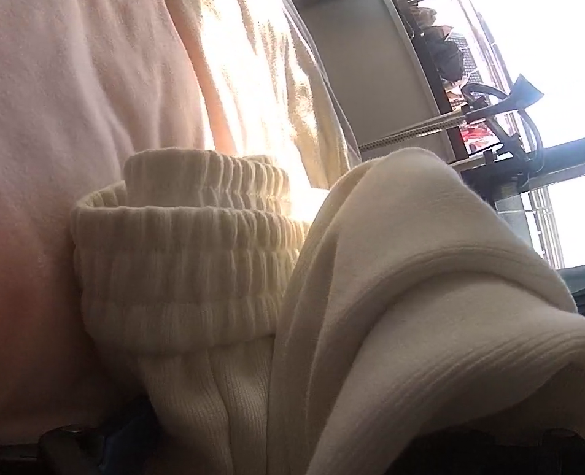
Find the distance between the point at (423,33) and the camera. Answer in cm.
163.5
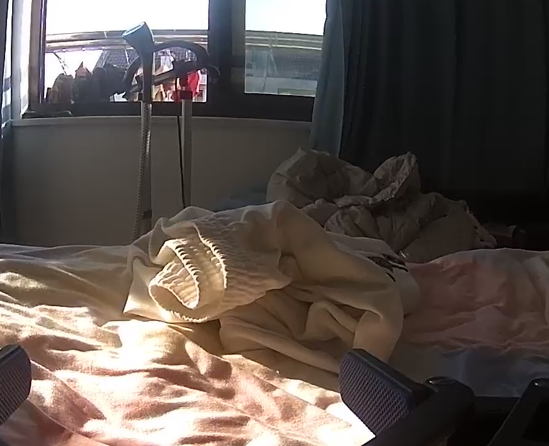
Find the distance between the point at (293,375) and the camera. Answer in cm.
45.6
